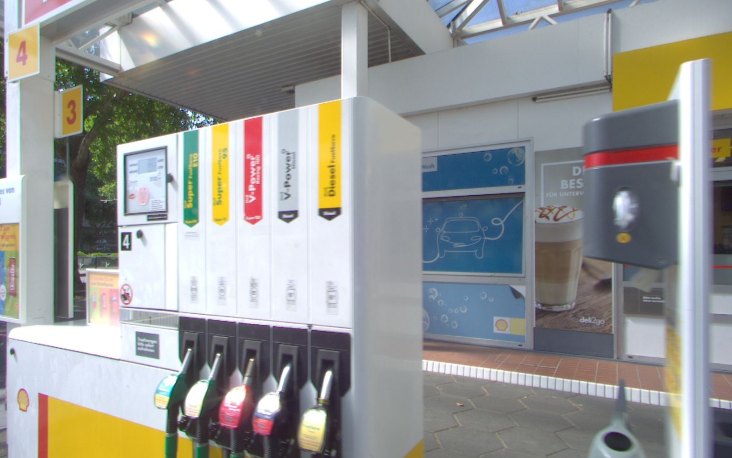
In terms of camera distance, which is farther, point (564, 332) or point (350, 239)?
point (564, 332)

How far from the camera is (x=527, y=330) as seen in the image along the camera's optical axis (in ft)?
20.6

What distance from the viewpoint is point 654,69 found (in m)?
1.13

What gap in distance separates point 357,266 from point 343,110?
0.56 meters

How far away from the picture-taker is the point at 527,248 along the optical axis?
6.34m

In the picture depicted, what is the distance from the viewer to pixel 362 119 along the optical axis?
1.36 m

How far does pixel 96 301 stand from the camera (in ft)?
8.05

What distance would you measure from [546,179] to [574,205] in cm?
49

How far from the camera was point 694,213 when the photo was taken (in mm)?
9587

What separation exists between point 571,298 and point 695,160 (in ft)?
6.80

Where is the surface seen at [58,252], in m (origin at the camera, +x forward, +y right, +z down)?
(2.89, -2.05, 0.15)

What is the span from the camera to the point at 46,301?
283cm

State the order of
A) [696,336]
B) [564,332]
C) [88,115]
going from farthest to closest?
[564,332] → [696,336] → [88,115]

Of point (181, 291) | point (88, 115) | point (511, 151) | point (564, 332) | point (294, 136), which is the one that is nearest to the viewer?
point (294, 136)

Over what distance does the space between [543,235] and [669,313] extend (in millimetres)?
1646

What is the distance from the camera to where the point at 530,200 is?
20.8 feet

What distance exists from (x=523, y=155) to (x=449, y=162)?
1.04 meters

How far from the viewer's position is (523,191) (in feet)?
20.8

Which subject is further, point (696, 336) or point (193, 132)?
point (696, 336)

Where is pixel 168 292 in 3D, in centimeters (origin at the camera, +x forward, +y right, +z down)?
(1702, -767, 238)

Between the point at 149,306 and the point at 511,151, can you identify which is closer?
the point at 511,151

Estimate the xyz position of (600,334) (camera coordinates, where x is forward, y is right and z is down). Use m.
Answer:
(5.83, 2.96, 1.28)

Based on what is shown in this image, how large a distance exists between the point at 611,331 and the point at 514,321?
1166mm
